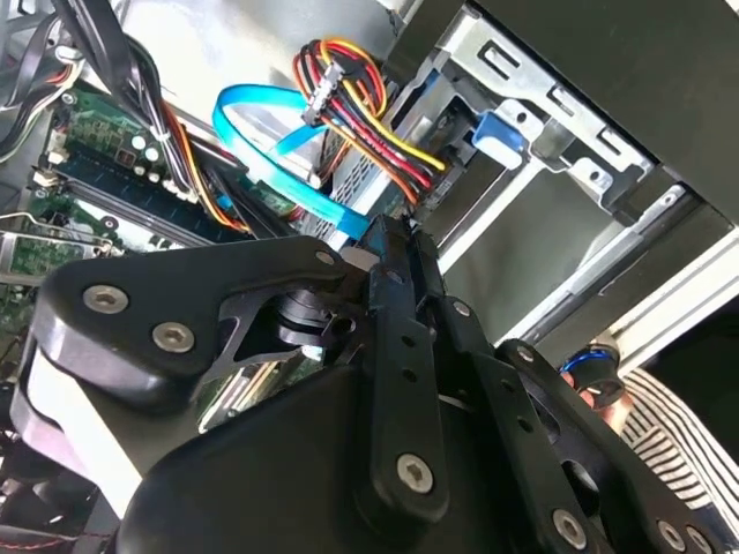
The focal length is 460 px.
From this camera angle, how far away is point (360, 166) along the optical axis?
201mm

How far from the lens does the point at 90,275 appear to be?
0.241ft

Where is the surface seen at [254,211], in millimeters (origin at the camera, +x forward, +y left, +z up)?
(255, 63, 35)

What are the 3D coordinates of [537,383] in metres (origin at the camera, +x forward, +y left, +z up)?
(0.109, -0.041, -0.026)

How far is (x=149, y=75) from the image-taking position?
8.25 inches

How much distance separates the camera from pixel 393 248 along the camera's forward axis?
0.445ft

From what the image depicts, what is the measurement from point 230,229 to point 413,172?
0.189 meters

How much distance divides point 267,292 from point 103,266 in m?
0.031

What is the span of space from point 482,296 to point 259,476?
0.695ft

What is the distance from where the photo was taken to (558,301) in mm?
179

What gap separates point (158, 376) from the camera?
6.6cm

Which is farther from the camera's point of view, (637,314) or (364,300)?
(637,314)

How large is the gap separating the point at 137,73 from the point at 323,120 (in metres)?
0.107

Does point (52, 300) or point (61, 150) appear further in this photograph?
point (61, 150)

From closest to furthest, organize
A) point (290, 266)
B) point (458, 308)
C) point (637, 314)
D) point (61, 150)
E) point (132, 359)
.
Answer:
1. point (132, 359)
2. point (290, 266)
3. point (458, 308)
4. point (61, 150)
5. point (637, 314)

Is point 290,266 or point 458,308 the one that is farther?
point 458,308

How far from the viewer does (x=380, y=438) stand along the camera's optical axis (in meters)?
0.066

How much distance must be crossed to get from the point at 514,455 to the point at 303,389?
37mm

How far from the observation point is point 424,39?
0.119 metres

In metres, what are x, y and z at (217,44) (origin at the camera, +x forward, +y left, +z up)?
(0.269, 0.089, 0.137)

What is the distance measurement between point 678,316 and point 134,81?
1.552ft

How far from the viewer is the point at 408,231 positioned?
158 millimetres

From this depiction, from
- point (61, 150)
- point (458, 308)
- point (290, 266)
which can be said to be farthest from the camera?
point (61, 150)
